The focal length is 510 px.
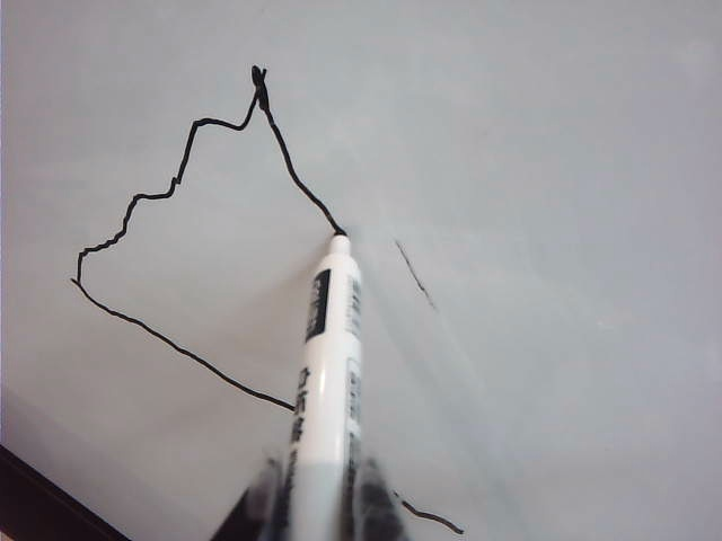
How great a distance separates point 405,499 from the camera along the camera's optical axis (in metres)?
0.21

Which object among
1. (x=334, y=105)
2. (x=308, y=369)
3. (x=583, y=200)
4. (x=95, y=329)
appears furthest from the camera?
(x=95, y=329)

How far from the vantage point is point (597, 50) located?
13.1cm

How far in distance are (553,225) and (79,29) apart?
0.20 meters

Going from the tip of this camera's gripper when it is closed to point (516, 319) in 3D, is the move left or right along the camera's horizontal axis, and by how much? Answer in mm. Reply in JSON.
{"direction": "right", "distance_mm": 56}

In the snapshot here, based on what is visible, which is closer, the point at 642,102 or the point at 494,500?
the point at 642,102

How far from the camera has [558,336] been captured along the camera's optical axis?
15.8 cm

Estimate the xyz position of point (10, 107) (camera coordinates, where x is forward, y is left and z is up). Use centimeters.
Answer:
(23.9, 16.6, 7.5)

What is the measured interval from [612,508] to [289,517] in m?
0.13

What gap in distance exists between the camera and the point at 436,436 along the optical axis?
0.19m

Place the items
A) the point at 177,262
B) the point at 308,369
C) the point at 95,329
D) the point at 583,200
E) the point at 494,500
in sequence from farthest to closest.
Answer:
the point at 95,329
the point at 177,262
the point at 494,500
the point at 583,200
the point at 308,369

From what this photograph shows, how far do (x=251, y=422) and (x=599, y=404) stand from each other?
5.84 inches

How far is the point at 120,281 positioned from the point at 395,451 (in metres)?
0.15

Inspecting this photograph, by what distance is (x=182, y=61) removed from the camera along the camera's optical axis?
18.8 cm

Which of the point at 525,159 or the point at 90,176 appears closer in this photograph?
the point at 525,159

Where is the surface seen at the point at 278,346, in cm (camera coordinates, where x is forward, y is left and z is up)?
(21.2, 3.7, -3.2)

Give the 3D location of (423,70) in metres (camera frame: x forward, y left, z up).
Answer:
(0.151, -0.016, 0.058)

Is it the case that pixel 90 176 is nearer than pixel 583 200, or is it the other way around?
pixel 583 200

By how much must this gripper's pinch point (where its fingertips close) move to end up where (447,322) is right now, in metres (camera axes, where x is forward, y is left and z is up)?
(0.077, -0.036, 0.019)

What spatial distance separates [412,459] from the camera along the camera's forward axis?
0.20 m

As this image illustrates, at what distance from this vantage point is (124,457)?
29.3 cm

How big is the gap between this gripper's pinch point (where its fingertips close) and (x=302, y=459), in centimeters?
0.4

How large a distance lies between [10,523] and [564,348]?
0.36 m

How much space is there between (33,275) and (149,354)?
85 millimetres

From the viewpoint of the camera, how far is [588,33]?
13.1 centimetres

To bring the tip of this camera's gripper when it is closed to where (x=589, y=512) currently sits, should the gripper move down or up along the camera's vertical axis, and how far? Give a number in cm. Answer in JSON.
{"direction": "down", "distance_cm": 4.4}

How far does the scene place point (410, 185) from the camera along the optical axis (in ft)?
0.54
